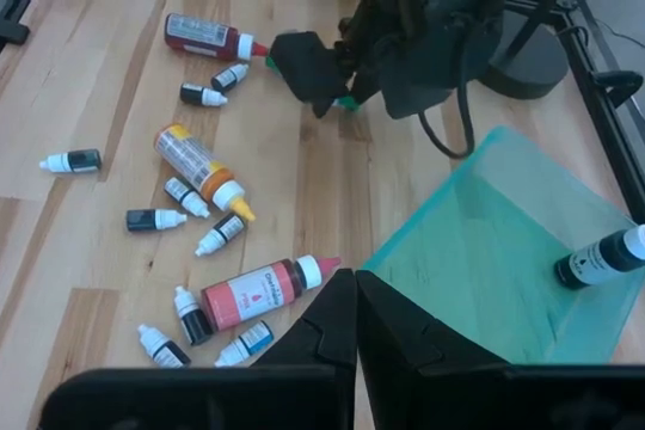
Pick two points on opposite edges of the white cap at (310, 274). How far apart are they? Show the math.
True span ≈ 2.7 cm
Endpoints: (304, 255), (315, 286)
Span in the image = √((315 − 304)² + (286 − 255)²) = 33 px
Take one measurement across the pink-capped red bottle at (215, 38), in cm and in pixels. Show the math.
True span ≈ 3.5 cm
Endpoints: (212, 55), (219, 24)
Span in the image = √((219 − 212)² + (55 − 24)²) = 32 px
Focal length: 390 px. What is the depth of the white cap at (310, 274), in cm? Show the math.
Distance = focal length × true span ÷ span in the image = 390 × 2.7 ÷ 33 = 31.9 cm
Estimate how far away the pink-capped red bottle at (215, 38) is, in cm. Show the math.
Distance = focal length × true span ÷ span in the image = 390 × 3.5 ÷ 32 = 42.7 cm
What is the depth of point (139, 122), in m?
0.395
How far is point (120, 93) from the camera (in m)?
0.407
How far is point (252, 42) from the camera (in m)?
0.441
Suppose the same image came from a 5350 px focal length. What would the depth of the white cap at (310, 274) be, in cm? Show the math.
Distance = focal length × true span ÷ span in the image = 5350 × 2.7 ÷ 33 = 437.7 cm
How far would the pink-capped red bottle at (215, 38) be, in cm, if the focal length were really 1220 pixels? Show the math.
Distance = focal length × true span ÷ span in the image = 1220 × 3.5 ÷ 32 = 133.4 cm
